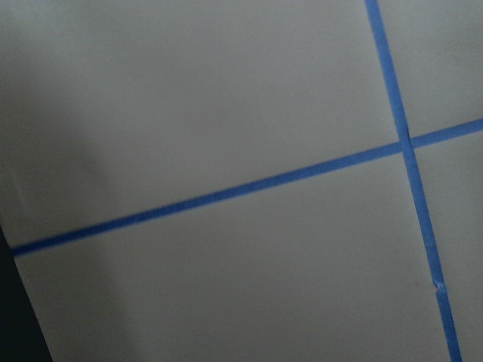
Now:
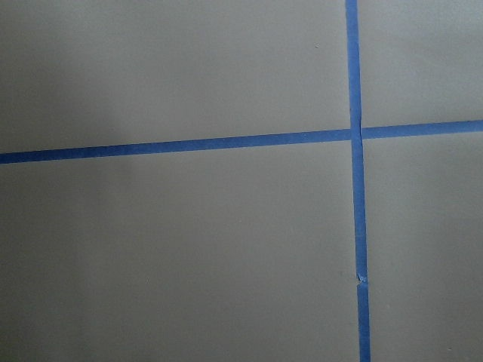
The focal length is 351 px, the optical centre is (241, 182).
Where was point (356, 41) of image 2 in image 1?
[388, 52]
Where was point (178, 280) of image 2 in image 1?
[256, 321]
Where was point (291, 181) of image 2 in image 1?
[349, 205]
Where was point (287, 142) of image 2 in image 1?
[337, 167]
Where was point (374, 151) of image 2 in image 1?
[428, 158]
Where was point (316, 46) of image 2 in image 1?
[348, 66]
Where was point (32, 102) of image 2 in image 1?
[78, 181]
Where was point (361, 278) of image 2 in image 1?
[439, 285]
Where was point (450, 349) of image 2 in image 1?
out of view
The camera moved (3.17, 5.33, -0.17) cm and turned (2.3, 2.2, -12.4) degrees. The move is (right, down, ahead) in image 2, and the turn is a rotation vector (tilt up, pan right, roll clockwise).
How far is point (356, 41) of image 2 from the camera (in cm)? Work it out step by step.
In image 1: (388, 52)
Lens distortion: small
Without the rotation = (388, 52) rotated by (-2.3, -2.2, 12.4) degrees = (393, 102)
Shift in y = 102 - 41 = 61 px
Pixels from centre = 102 - 182 = -80 px
Depth = (focal length × move down - pixels from centre × move ahead) / shift = (351 × 5.33 - (-80) × (-0.17)) / 61 = (1870.83 - 13.6) / 61 = 1857.23 / 61 = 30.4 cm
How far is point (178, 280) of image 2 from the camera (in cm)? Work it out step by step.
In image 1: (256, 321)
Lens distortion: small
Without the rotation = (256, 321) rotated by (-2.3, -2.2, 12.4) degrees = (210, 336)
Shift in y = 336 - 280 = 56 px
Pixels from centre = 336 - 182 = 154 px
Depth = (focal length × move down - pixels from centre × move ahead) / shift = (351 × 5.33 - 154 × (-0.17)) / 56 = (1870.83 - (-26.18)) / 56 = 1897.01 / 56 = 33.9 cm
